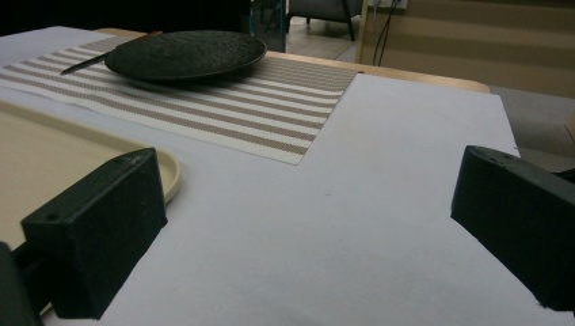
**Question:** I'm wondering how far the surface at (330,256) is from the surface at (183,310). Report lengths in m. Digits only.
**Answer:** 0.078

**Question:** What's the distance to the surface at (330,256) from the camera position, in m? Digits only.
**Answer:** 0.162

**Question:** How far off is the surface at (183,310) from whoever took this picture, in m? Digits only.
**Answer:** 0.139

**Question:** need distance the surface at (478,304) to the surface at (368,223)
Report lengths in m. Digits only.
**Answer:** 0.066

**Question:** Say the depth of the surface at (449,250). Report lengths in m. Digits only.
**Answer:** 0.164

**Question:** Which of these is closer to the viewer: the surface at (316,48) or the surface at (368,223)?
**Answer:** surface at (368,223)

**Question:** Is the surface at (478,304) more distant from the camera than 0.06 meters?
**Answer:** yes

